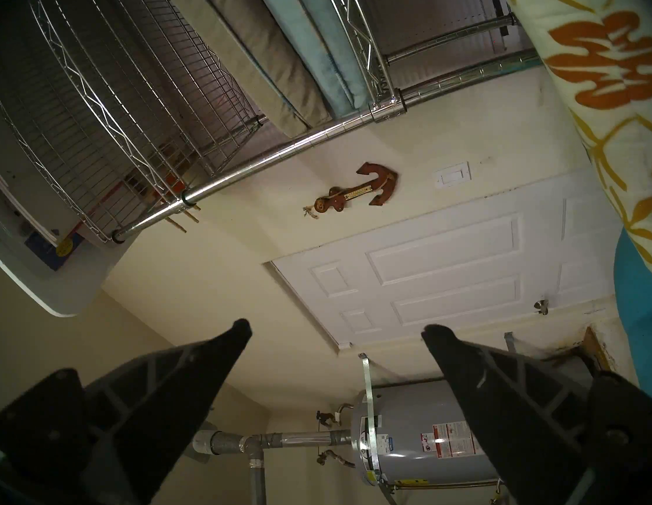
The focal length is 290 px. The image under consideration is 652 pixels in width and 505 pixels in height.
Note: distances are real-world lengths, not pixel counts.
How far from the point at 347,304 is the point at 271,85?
1210mm

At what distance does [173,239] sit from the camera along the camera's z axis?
1271mm

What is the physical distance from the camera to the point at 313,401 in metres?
2.29

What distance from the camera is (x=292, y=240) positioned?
118.6 centimetres

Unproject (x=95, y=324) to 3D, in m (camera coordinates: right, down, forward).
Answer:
(-1.379, 0.421, 1.525)

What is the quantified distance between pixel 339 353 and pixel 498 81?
62.12 inches

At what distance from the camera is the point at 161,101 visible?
29.78 inches

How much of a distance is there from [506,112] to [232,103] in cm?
84.1

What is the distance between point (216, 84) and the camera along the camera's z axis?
850mm

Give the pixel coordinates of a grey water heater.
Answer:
[422,433]

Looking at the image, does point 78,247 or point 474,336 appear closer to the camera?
point 78,247

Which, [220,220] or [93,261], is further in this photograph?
[220,220]

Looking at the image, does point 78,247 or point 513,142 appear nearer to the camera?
point 78,247

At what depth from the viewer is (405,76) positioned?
2.709 feet

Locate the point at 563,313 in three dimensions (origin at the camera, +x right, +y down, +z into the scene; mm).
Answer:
(1229, 311, 1280)

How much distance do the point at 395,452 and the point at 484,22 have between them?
1.90 m

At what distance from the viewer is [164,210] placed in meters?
0.50

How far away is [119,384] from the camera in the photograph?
0.07m
